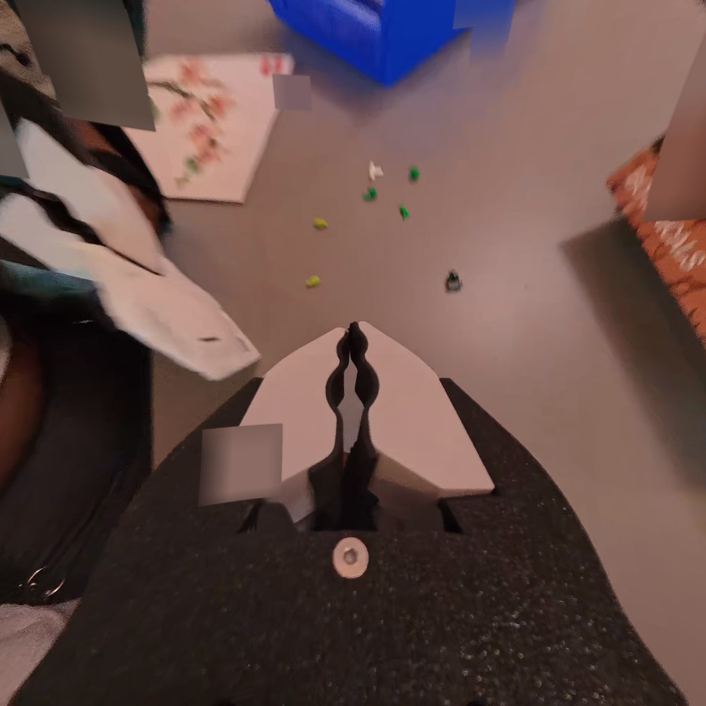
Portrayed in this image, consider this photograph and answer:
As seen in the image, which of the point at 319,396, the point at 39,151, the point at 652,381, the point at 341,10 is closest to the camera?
the point at 319,396

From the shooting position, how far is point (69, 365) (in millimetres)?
285

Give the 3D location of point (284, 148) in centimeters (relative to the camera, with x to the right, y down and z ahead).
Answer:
(-6.5, -19.2, 27.9)

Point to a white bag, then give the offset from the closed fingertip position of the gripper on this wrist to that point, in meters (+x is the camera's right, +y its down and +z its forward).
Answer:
(126, 267), offset (-0.107, -0.030, -0.002)

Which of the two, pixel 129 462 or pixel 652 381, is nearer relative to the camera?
pixel 652 381

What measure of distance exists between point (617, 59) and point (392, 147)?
228mm

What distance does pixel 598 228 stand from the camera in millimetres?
219

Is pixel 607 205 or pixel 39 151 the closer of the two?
pixel 39 151

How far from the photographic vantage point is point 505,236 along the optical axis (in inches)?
8.86

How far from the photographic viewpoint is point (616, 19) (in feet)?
0.963

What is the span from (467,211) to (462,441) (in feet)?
0.721

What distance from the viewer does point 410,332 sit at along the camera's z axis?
0.678 feet

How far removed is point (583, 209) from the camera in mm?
226

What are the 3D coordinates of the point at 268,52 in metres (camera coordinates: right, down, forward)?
(-0.094, -0.336, 0.331)

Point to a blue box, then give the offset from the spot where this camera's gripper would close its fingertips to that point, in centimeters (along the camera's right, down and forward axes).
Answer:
(366, 34), offset (1.3, -25.9, 10.7)

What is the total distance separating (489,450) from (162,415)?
210 millimetres

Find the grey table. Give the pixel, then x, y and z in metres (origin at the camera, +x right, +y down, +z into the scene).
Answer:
[496,343], at (0.096, -0.006, 0.199)

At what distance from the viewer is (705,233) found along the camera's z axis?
15.2 centimetres

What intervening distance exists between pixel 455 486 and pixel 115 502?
13.47 inches

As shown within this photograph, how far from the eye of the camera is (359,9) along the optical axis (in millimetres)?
248
